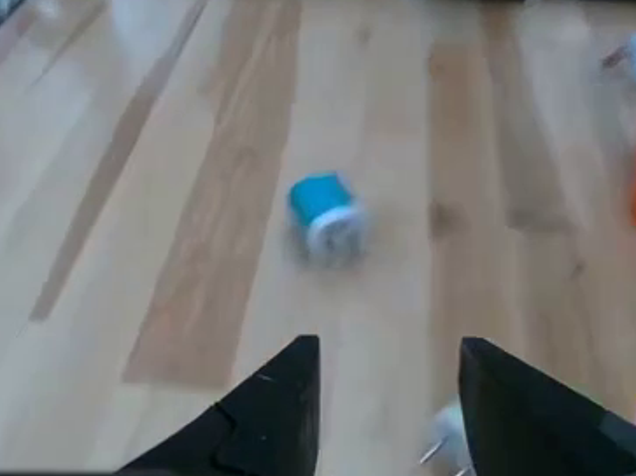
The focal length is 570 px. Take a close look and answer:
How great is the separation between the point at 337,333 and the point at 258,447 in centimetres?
20.1

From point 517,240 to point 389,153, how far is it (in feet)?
0.312

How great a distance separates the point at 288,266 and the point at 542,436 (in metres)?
0.224

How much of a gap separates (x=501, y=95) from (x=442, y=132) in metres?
0.065

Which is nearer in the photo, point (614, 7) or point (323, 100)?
point (323, 100)

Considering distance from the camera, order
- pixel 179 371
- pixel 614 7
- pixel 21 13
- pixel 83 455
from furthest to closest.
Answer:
pixel 614 7, pixel 21 13, pixel 179 371, pixel 83 455

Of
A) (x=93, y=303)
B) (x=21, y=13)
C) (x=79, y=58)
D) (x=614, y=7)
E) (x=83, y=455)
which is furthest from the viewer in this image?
(x=614, y=7)

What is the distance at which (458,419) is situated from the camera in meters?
0.205

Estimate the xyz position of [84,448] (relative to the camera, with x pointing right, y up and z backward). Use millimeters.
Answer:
(-92, -84, -225)

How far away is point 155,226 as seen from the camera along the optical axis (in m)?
0.305

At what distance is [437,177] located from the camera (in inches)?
13.24

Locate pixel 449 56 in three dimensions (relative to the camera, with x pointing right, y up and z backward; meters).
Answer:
(0.098, 0.134, -0.426)

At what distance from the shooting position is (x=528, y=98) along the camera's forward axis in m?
0.392

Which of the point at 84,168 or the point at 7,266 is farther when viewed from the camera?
the point at 84,168

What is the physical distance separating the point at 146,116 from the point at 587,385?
29.6cm

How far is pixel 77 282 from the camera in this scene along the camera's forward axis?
27.9 centimetres

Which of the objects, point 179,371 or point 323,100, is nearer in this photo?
point 179,371

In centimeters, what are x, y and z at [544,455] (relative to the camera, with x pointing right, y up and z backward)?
(2.8, -2.7, -6.9)

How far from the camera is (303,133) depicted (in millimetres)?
360

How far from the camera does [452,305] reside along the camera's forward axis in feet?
0.900

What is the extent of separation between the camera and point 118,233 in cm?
30.1

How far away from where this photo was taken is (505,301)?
276mm

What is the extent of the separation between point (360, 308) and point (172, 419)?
9.8 cm
